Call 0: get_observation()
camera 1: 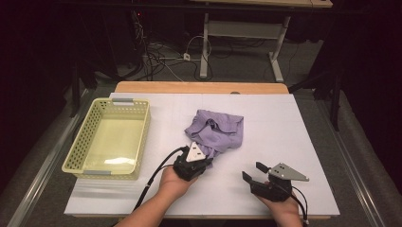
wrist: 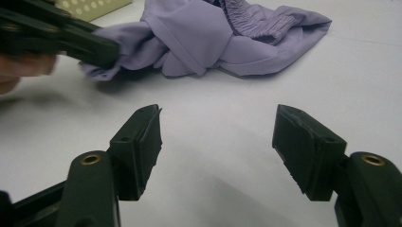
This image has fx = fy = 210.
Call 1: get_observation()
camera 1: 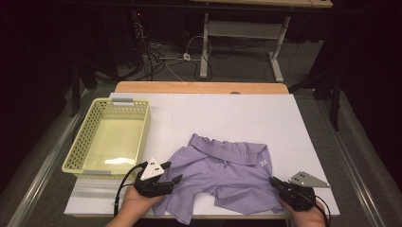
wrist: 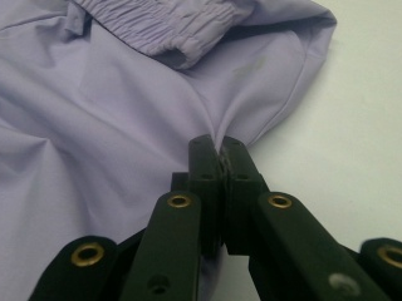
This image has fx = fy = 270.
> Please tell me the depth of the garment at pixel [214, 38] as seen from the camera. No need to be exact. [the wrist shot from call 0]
19 centimetres
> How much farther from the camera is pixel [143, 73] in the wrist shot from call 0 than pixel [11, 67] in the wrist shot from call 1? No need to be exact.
7 centimetres
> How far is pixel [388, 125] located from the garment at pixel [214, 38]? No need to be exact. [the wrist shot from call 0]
16 centimetres
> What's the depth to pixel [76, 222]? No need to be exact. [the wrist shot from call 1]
9 centimetres
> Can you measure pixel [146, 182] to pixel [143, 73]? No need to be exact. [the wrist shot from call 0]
17 centimetres
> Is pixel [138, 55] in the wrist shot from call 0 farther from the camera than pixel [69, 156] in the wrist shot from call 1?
yes
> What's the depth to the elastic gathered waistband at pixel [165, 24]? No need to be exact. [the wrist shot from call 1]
16 centimetres
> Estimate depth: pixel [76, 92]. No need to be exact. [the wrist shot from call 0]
22 centimetres
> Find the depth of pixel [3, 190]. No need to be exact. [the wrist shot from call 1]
11 centimetres
